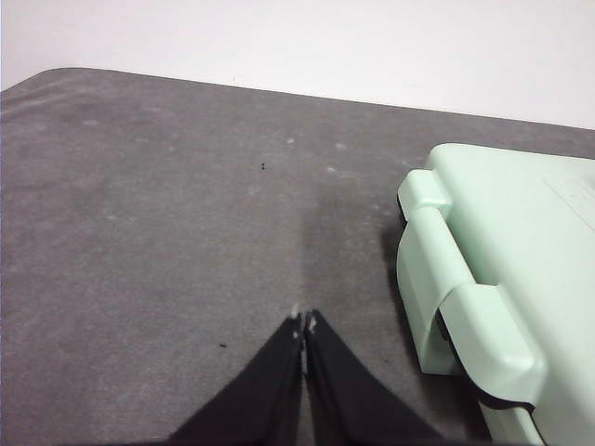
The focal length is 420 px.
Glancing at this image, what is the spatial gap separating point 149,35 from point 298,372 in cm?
66.2

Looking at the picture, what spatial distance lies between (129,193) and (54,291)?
12.7 cm

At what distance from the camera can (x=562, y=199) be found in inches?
10.82

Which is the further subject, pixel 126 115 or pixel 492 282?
pixel 126 115

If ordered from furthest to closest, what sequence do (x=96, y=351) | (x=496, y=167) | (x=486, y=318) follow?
1. (x=496, y=167)
2. (x=96, y=351)
3. (x=486, y=318)

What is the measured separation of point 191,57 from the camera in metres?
0.656

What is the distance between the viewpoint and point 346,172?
1.544 ft

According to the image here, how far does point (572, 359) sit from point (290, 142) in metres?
0.405

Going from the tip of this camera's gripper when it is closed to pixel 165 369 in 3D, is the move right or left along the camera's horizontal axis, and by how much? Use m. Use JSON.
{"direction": "left", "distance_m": 0.079}

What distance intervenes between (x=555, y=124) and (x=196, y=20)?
610 millimetres

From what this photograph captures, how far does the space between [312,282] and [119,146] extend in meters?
0.278

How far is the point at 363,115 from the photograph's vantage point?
0.639 meters

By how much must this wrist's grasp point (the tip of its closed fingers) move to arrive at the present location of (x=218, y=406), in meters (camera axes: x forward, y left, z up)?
(-0.048, 0.016, -0.003)

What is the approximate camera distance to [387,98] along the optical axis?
69.7cm

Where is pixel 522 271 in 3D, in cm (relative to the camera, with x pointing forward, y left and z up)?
(20.7, -10.7, -2.4)

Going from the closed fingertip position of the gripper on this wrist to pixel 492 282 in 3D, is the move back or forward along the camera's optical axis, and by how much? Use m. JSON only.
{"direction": "forward", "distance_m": 0.090}

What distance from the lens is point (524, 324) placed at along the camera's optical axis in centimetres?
18.5

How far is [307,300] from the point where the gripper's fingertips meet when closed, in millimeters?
174

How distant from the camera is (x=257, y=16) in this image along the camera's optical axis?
0.625 metres

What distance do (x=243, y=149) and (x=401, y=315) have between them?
0.281 metres

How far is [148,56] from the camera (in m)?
0.655

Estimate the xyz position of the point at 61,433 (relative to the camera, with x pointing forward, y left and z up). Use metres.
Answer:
(0.201, 0.115, -0.100)

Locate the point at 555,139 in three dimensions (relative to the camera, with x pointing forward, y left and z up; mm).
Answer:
(646, -382, 127)

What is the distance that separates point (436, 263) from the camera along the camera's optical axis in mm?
234

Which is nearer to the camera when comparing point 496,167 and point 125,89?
point 496,167

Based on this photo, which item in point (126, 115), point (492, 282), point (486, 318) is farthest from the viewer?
point (126, 115)

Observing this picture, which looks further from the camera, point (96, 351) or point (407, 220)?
point (407, 220)
